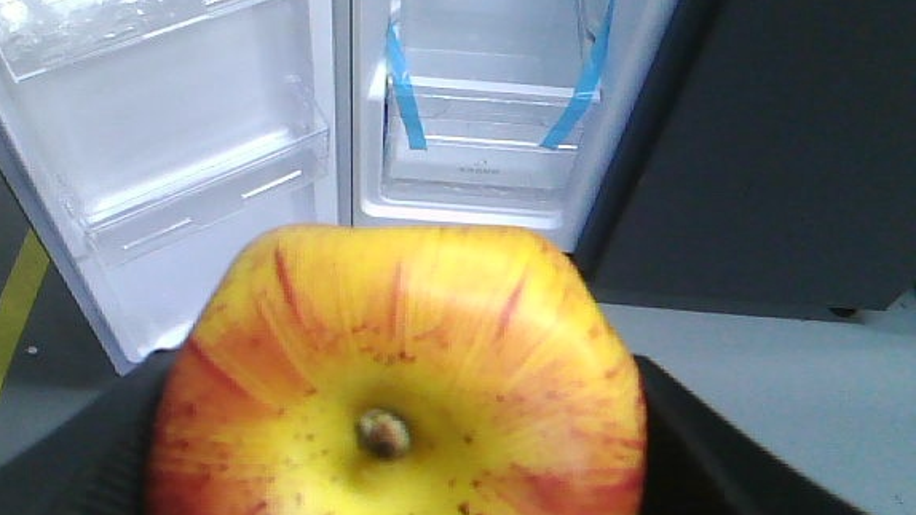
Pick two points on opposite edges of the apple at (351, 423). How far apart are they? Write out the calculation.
True size ~ 6.0 cm
Edges: (155, 423), (643, 423)
Size in pixels = 643 - 155 = 488 px
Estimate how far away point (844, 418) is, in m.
1.18
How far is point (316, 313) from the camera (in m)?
0.10
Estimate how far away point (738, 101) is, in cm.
89.1
